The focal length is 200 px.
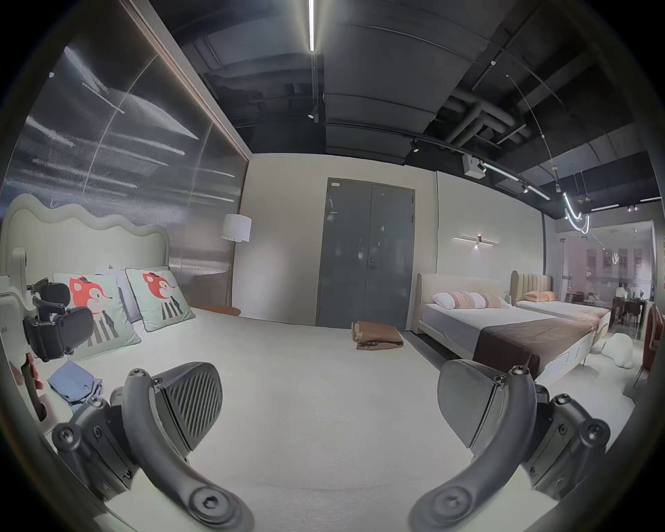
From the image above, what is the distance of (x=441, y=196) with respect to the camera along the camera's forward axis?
2.978 metres

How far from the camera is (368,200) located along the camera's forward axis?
2964 millimetres

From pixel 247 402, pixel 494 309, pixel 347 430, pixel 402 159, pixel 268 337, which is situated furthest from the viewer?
pixel 402 159

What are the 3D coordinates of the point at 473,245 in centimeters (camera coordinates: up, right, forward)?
(38.8, 256.1, 297.9)

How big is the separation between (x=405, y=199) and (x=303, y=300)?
228.4 centimetres

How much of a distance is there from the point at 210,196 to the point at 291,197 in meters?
1.255

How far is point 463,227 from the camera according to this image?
9.774ft

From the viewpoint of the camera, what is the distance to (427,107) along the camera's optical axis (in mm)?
1564

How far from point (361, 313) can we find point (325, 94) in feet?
9.797

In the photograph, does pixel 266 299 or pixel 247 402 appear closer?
pixel 247 402

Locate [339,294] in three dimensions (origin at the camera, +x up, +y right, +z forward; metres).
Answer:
(-0.421, 0.112, 2.959)

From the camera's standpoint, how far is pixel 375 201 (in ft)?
9.733

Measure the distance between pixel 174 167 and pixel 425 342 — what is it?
3630 mm

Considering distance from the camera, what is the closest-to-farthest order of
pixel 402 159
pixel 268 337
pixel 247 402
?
pixel 247 402 < pixel 268 337 < pixel 402 159

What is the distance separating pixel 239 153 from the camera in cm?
256.1

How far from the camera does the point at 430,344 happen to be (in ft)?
7.722

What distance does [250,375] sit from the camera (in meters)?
0.624

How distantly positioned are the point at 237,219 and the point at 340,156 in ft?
6.471

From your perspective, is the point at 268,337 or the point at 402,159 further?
the point at 402,159

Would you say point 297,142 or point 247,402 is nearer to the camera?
point 247,402

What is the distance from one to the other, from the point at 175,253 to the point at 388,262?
281.4cm

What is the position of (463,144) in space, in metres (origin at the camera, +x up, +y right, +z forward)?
(2.450, 2.613, 2.856)

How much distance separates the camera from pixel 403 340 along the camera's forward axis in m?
1.115
